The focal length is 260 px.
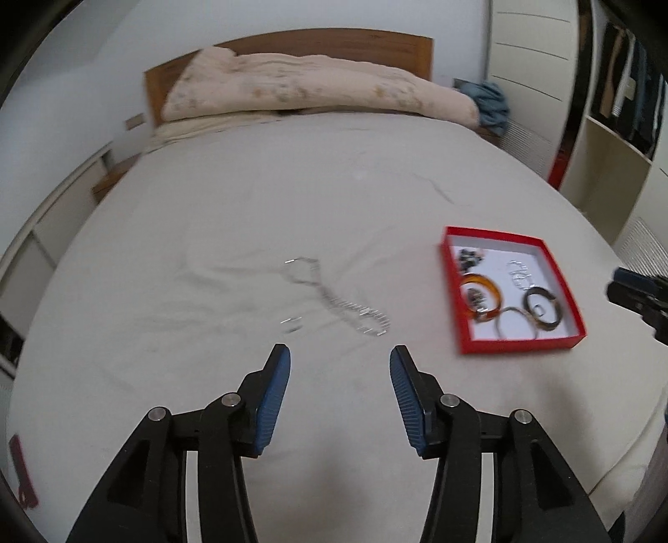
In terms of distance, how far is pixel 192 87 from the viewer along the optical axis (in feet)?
2.752

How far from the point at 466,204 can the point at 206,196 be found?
604 millimetres

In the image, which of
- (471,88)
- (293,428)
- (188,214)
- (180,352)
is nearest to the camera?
(293,428)

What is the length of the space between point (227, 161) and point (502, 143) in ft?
5.673

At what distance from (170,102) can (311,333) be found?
1.358m

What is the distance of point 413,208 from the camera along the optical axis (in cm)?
48.1

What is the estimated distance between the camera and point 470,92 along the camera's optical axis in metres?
1.173

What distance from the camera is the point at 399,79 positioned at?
96.9 cm

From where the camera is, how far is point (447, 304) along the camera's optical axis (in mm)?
330

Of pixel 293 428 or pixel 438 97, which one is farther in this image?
pixel 438 97

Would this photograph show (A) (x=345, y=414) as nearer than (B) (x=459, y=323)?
Yes

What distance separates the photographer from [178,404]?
0.238 m

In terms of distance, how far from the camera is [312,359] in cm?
28.5

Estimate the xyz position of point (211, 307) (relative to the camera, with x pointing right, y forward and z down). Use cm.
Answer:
(-18.0, 33.1, 3.3)

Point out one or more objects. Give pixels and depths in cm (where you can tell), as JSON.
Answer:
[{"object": "shallow red box", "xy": [522, 347], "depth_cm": 25.9}, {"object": "silver chain necklace", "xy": [334, 301]}, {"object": "dark bangle", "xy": [527, 301]}, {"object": "clear bracelet", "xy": [520, 274]}, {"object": "orange bangle", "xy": [480, 279]}]

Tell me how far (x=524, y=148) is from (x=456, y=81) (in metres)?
0.695

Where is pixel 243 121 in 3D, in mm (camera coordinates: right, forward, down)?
(-448, 964, -757)

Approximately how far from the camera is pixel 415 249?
403 mm
